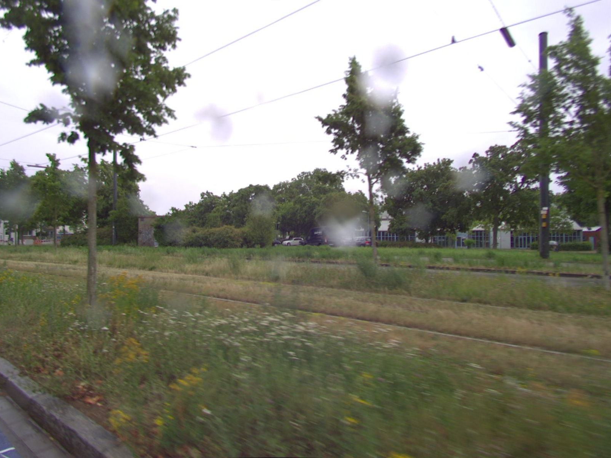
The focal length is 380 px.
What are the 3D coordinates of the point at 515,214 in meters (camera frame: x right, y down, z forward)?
(18.89, -1.26, 35.91)

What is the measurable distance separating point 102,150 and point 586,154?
32.2 feet

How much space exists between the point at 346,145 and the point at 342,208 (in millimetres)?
43323

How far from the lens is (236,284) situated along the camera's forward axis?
1093 cm

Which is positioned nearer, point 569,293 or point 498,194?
point 569,293

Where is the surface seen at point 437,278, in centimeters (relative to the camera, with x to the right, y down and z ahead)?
(390, 142, 1165)

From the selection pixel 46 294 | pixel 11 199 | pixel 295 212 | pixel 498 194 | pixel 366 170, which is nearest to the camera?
pixel 46 294

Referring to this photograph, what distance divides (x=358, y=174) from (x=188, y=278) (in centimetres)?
683

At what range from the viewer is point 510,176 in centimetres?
3298

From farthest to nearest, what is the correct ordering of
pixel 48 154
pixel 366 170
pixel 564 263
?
pixel 48 154 > pixel 564 263 > pixel 366 170

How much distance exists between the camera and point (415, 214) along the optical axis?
43998 mm

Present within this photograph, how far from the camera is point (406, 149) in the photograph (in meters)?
12.3

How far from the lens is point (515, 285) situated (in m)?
9.29

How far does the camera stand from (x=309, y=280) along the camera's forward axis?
40.2 feet

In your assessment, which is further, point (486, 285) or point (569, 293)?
point (486, 285)

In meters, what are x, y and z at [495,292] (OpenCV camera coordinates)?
(4.43, 1.44, 9.29)

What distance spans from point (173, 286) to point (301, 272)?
4.46 meters

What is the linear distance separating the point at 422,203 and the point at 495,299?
33165 mm

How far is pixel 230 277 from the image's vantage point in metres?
13.9

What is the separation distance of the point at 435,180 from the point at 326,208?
1945 cm

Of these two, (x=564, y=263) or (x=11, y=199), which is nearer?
(x=564, y=263)

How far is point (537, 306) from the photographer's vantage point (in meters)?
8.31

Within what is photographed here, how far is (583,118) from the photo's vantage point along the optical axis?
33.4 ft
